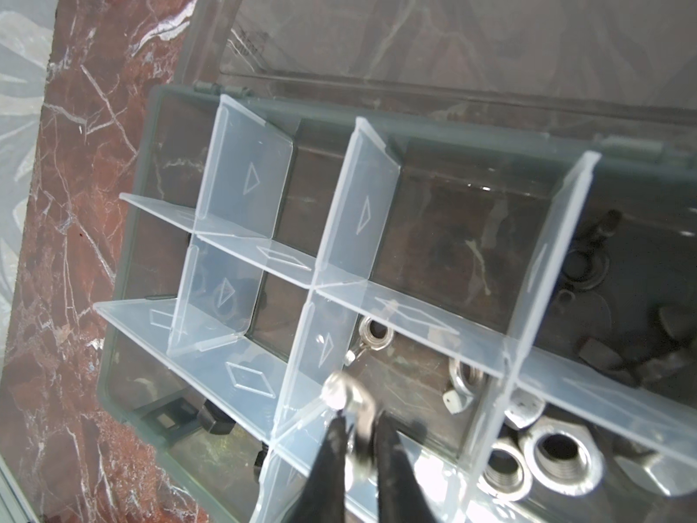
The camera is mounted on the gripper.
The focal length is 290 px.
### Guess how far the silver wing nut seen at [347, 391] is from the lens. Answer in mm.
102

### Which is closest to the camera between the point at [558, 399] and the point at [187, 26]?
point at [558, 399]

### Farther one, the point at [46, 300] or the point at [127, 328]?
point at [46, 300]

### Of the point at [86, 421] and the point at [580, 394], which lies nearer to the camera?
point at [580, 394]

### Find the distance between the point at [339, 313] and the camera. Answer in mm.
143

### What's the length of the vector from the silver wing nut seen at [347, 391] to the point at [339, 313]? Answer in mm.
45

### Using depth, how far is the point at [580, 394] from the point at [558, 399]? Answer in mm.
15

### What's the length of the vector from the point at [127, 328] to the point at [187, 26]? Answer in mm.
226

